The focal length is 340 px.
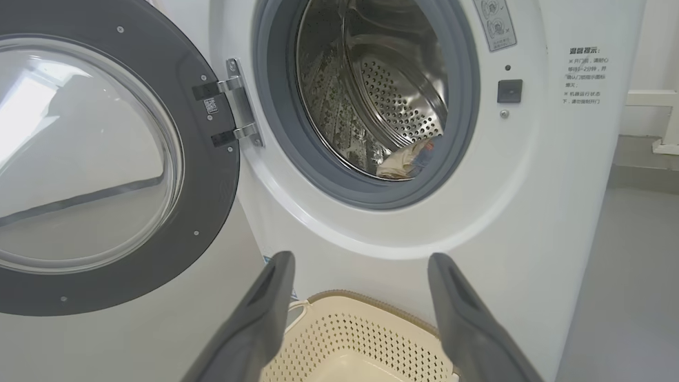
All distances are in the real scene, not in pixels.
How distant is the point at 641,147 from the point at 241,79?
1202mm

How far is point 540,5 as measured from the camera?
29.2 centimetres

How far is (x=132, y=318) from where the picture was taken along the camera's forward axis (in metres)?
0.860

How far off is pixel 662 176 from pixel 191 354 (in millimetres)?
1319

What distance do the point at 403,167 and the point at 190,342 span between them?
2.010 ft

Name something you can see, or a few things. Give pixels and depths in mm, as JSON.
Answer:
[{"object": "basket", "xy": [365, 338], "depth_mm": 608}, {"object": "washing machine door", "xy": [207, 187], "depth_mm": 568}, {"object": "clothes", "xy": [403, 159], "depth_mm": 620}, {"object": "grey floor", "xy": [669, 304], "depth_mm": 600}, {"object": "steel drum", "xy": [393, 89], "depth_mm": 803}]

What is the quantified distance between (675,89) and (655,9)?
23.1 cm

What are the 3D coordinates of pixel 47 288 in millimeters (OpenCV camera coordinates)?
(-421, 140, 474)

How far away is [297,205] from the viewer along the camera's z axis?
2.061 feet

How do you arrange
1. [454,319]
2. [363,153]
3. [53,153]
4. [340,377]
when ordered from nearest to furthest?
1. [454,319]
2. [53,153]
3. [340,377]
4. [363,153]

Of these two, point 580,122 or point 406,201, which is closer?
point 580,122

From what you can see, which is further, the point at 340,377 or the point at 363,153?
the point at 363,153

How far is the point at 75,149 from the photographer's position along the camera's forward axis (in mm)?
443

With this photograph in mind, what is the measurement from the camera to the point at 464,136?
39.4 centimetres

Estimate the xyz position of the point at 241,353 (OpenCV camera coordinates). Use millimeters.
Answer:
(-21, 34, 67)

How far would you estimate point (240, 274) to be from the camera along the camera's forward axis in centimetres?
95.2

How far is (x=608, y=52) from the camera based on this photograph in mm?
276

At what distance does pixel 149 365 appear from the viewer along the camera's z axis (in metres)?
0.704
